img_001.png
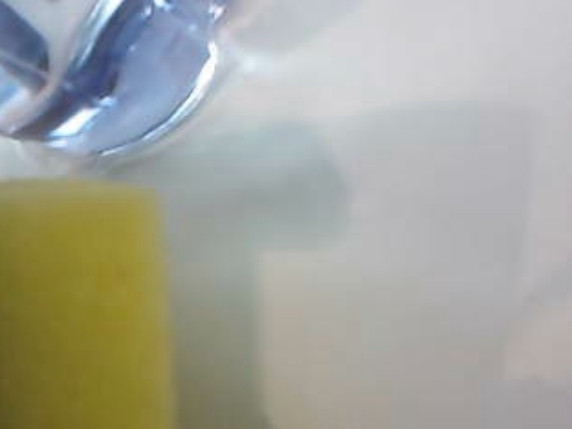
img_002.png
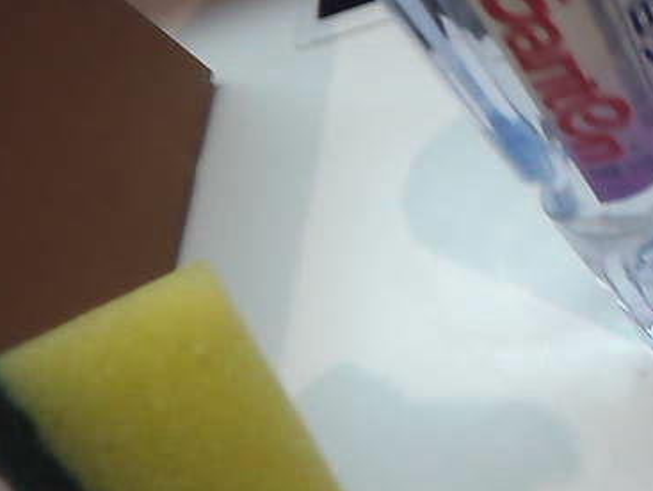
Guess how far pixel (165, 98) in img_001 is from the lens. around 15 centimeters
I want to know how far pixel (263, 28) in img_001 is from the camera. around 16 centimeters
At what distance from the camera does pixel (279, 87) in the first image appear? around 16 centimeters
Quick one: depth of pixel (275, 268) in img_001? around 15 centimeters
